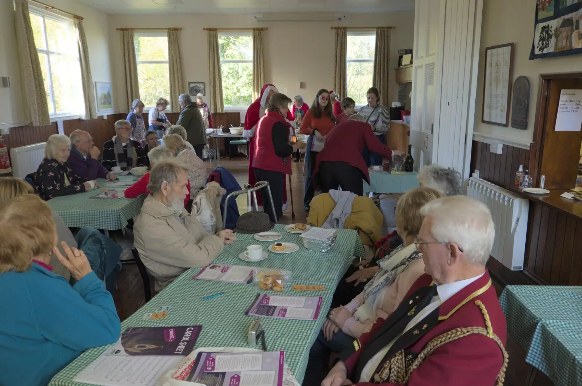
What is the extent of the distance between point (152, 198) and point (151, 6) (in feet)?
25.8

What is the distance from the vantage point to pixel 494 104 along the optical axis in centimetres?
368

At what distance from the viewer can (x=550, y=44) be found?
288 cm

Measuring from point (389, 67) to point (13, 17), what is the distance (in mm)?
7540

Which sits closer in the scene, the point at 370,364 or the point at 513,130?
the point at 370,364

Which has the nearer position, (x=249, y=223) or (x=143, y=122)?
(x=249, y=223)

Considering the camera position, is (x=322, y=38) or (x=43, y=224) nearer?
(x=43, y=224)

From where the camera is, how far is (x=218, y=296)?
1690 millimetres

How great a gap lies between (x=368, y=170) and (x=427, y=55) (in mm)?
1366

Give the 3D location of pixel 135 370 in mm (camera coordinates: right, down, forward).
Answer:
(-465, 529, 1223)

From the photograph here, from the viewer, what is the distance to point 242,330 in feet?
4.69

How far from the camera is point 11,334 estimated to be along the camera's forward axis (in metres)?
1.27

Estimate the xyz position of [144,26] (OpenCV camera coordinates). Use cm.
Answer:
(-348, -394, 971)

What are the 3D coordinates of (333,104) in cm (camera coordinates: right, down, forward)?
(77, -160, 743)

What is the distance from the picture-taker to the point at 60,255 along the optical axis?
143cm

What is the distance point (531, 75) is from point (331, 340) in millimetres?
2666

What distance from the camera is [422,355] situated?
1.14 metres

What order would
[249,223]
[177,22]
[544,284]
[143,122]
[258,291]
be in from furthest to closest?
[177,22] → [143,122] → [544,284] → [249,223] → [258,291]

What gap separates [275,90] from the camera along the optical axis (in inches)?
195

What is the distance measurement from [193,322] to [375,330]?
2.26 ft

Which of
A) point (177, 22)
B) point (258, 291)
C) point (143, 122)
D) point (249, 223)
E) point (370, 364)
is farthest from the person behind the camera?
point (177, 22)

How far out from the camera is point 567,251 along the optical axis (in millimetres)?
2869

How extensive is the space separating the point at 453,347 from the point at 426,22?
4.13 m
